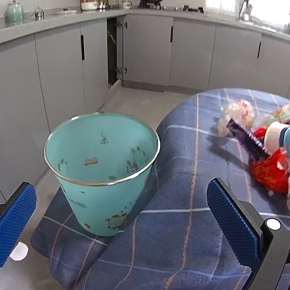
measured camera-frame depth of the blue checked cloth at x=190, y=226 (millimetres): 273
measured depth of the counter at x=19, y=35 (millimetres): 561
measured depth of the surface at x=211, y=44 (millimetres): 1644
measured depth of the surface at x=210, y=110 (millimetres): 490
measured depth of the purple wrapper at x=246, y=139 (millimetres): 334
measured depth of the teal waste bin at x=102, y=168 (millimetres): 552
